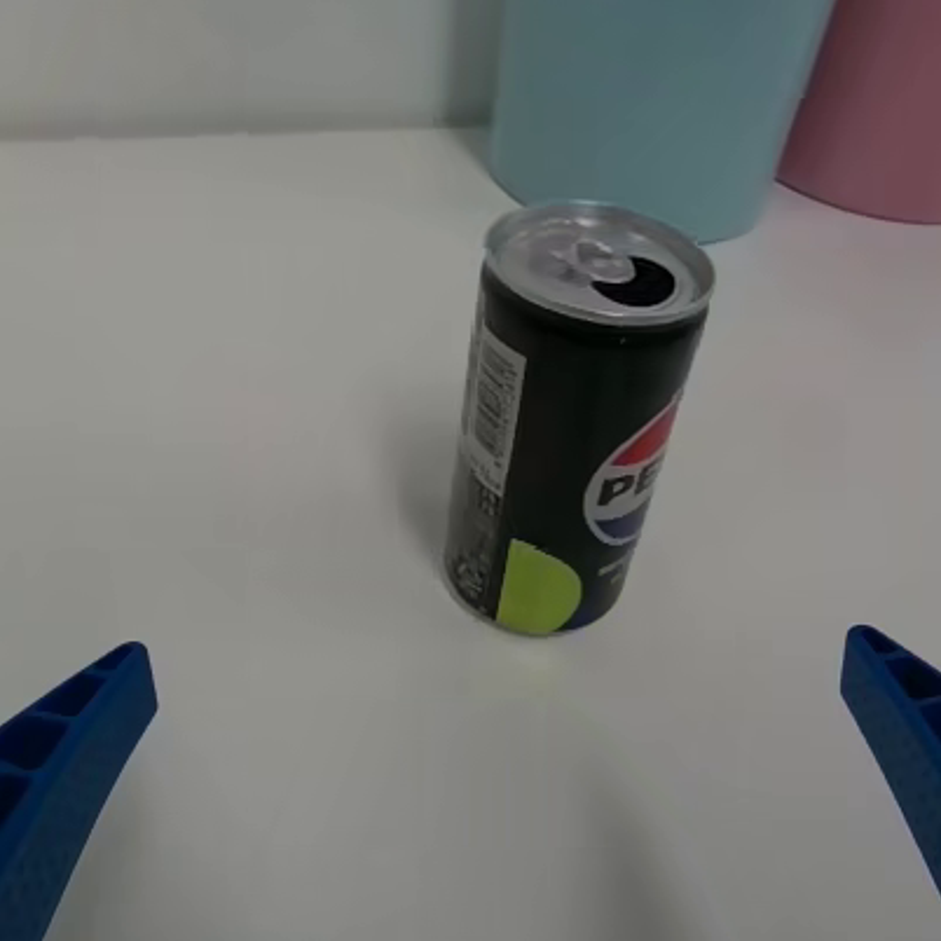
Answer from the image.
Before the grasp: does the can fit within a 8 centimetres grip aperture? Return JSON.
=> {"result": true}
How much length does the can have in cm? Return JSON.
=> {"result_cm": 11.3}
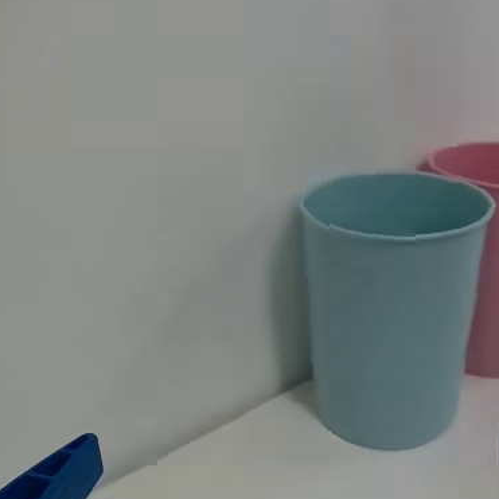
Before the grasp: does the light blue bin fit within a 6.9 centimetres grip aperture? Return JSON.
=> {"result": false}
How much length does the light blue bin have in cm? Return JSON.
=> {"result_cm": 26.3}
